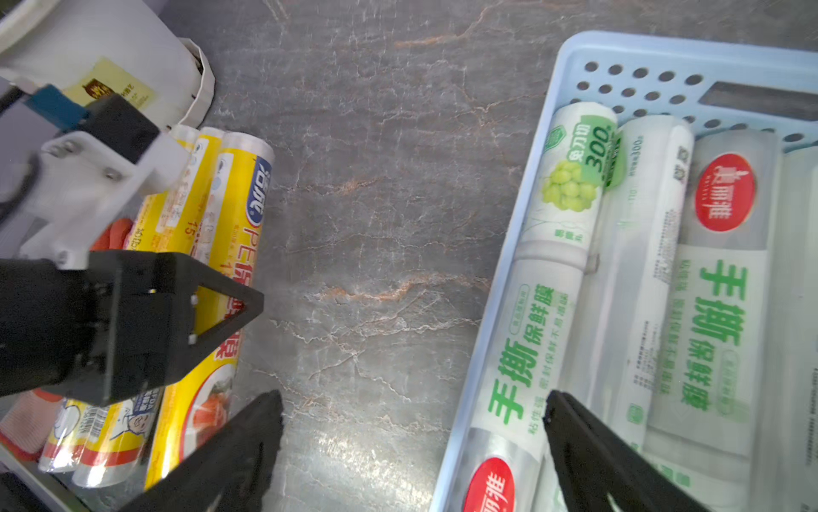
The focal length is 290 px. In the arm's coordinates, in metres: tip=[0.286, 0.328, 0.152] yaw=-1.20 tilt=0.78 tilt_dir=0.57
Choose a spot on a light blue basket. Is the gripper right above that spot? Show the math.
Light blue basket: at (643, 75)
Going straight down, the gripper lands at: (445, 374)
Offset right in the picture ≈ 0.141 m
Offset up in the picture ≈ 0.179 m
Picture right, in the arm's axes = (cos(yaw), sin(yaw)) = (cos(-1.20), sin(-1.20)) = (0.362, -0.932)
Picture up, in the arm's axes = (-sin(yaw), cos(yaw)) = (0.932, 0.362)
Move = offset right * picture right + offset up * picture up = 0.141 * (0.362, -0.932) + 0.179 * (0.932, 0.362) = (0.218, -0.067) m
New position = tip + move = (0.286, 0.328) + (0.218, -0.067) = (0.504, 0.261) m
Length of the move = sqrt(0.218^2 + (-0.067)^2) = 0.228 m
Lined up (within 0.02 m)? 0.228 >= 0.02, so no
